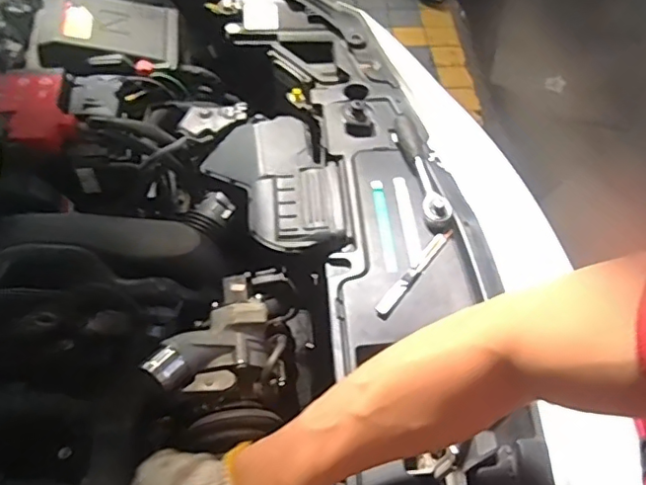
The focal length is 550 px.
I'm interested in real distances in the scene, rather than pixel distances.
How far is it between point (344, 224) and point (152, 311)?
9.63 inches

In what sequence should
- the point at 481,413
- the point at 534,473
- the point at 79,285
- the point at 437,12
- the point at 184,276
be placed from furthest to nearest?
1. the point at 437,12
2. the point at 184,276
3. the point at 79,285
4. the point at 534,473
5. the point at 481,413

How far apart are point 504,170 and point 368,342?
0.414 metres

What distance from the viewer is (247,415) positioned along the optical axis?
58.9 cm

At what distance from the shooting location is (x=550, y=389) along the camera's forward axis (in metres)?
0.328

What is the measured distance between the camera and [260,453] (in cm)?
41.8

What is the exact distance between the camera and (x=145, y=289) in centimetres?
61.3

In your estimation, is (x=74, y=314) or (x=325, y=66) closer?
(x=74, y=314)

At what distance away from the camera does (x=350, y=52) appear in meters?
0.888

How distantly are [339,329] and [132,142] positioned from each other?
1.265 feet

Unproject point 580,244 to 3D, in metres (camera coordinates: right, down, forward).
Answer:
(1.146, 0.010, 2.367)

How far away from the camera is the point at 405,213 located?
68.7 centimetres

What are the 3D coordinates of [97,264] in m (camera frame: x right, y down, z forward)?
(-0.238, 0.026, 0.615)

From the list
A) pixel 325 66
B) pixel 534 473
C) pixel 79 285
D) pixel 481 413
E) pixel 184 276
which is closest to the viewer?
pixel 481 413

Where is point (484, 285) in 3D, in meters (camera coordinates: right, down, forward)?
(0.183, 0.049, 0.606)

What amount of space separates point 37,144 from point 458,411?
607mm

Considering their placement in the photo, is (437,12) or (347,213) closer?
(347,213)

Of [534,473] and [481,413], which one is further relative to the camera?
[534,473]

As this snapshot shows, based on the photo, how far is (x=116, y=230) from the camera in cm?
64.9

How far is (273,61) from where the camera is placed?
936 millimetres

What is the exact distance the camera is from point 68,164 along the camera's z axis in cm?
74.1

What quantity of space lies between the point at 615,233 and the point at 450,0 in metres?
1.247

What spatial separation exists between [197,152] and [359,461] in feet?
1.833
